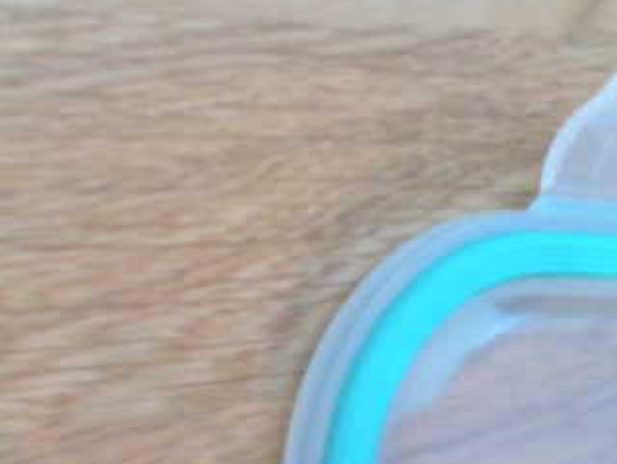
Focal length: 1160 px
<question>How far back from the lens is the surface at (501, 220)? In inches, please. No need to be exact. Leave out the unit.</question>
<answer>7</answer>
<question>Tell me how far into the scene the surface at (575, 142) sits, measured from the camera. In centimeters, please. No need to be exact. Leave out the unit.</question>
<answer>19</answer>
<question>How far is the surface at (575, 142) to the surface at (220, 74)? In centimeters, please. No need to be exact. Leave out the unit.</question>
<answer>6</answer>
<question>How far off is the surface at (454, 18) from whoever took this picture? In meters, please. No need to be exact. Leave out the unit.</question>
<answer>0.17</answer>
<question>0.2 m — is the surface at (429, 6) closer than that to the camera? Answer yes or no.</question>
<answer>yes</answer>
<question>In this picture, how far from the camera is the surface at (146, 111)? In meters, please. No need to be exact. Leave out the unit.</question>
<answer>0.14</answer>
